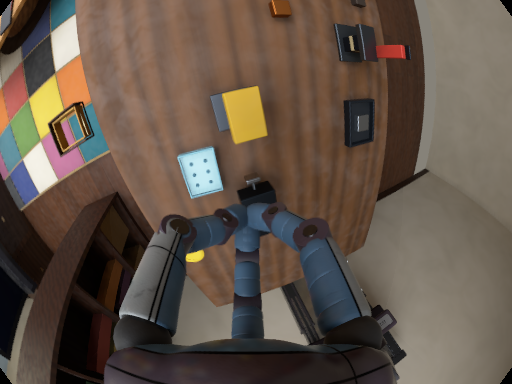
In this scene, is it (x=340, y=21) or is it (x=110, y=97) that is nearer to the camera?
(x=110, y=97)

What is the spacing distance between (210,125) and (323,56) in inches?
9.44

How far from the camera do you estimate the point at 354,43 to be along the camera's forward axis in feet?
0.728

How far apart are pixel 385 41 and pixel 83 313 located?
286.2 cm

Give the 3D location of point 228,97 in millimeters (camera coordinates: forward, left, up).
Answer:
(178, 29, 99)

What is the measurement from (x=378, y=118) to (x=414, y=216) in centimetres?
178.2

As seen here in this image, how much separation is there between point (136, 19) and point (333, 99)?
0.373 metres

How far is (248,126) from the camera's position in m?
0.200

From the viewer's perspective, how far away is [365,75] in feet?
0.973

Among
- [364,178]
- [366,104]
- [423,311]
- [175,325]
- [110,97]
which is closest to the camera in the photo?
[175,325]

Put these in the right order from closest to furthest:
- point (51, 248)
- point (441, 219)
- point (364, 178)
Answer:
point (364, 178) → point (51, 248) → point (441, 219)

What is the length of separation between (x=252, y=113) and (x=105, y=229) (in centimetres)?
116.2

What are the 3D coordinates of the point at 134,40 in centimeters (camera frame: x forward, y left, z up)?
(17.0, 18.1, 22.5)

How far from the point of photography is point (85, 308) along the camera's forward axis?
51.6 centimetres

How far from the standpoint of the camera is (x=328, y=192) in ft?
1.389

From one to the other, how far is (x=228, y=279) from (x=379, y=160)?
53.3 cm

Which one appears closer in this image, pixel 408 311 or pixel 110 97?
pixel 110 97

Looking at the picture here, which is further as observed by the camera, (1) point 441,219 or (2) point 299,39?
(1) point 441,219

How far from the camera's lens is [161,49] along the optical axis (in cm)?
19.4

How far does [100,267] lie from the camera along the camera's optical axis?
85.6cm

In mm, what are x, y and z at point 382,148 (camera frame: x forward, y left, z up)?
(410, -337, 116)

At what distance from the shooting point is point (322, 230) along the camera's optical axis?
0.253 feet

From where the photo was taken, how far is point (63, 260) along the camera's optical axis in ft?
1.709
